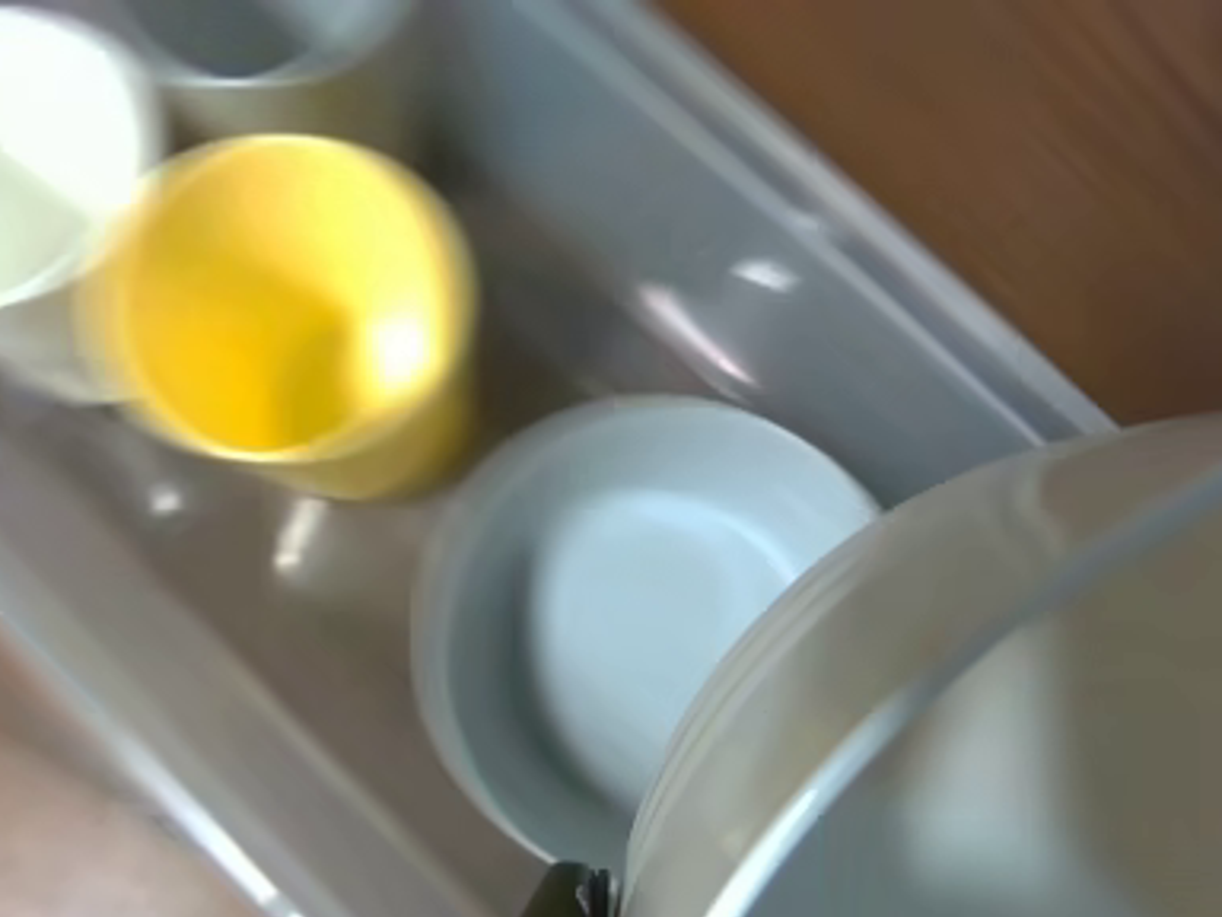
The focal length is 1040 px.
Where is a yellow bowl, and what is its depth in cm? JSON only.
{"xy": [278, 284], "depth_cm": 26.8}
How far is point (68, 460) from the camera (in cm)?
30.2
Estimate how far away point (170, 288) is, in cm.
23.2
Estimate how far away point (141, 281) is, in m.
0.223
